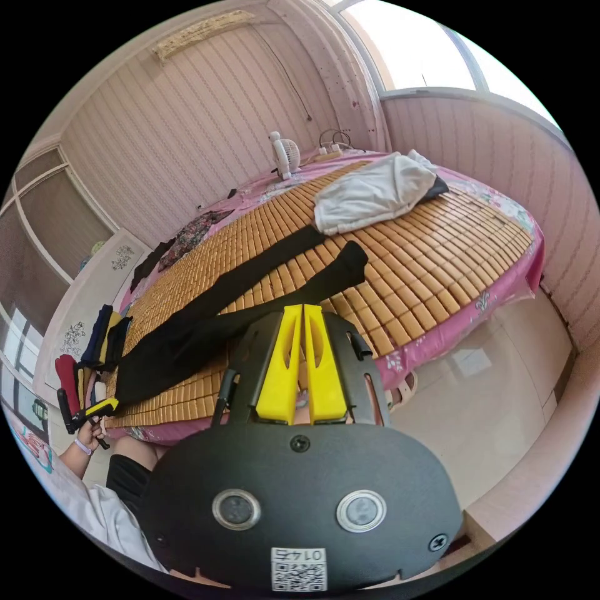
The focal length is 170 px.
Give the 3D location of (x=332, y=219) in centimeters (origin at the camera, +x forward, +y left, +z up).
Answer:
(38.0, -7.4, 20.1)

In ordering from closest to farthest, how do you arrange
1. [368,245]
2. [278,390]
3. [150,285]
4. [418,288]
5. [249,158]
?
[278,390] → [418,288] → [368,245] → [150,285] → [249,158]

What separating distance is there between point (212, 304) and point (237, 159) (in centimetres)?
180.2

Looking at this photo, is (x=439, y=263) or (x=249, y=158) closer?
(x=439, y=263)

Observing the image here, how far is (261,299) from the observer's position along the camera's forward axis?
370mm

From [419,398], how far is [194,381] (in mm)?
740

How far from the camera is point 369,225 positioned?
368mm

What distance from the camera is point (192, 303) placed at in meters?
0.484

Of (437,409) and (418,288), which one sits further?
(437,409)

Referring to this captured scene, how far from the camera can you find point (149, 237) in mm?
1539

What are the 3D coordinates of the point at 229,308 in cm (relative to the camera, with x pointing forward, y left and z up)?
(39.6, 17.2, -1.0)

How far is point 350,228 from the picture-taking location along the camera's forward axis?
372 millimetres

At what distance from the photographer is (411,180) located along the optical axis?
0.972 feet

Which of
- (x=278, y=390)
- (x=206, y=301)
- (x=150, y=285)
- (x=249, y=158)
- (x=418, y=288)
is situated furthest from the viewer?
(x=249, y=158)

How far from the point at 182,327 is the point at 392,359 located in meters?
0.510

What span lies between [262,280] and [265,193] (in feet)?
2.567

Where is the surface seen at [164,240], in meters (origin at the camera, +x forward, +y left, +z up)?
(1.641, 1.640, 0.767)

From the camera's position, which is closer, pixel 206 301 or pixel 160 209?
pixel 206 301

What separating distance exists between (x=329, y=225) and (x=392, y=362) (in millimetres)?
318

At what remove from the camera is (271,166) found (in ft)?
4.950

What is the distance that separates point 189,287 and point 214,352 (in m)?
0.390

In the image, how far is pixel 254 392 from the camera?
63 millimetres

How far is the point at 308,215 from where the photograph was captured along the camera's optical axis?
515 mm
